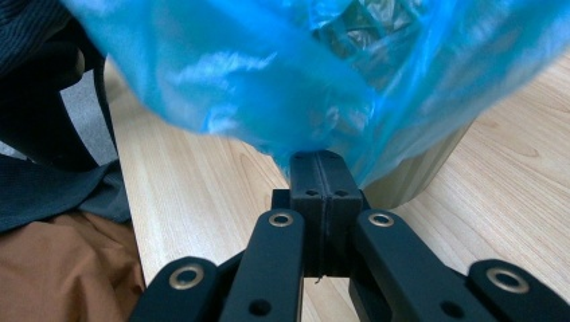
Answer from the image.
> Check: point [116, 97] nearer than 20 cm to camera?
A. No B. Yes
A
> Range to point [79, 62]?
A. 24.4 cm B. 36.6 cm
B
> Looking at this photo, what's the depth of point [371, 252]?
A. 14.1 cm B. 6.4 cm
B
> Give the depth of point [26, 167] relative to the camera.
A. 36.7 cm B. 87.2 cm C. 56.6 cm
A
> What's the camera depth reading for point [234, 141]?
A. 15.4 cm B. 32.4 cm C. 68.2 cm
B
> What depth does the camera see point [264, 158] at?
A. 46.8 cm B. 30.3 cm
B
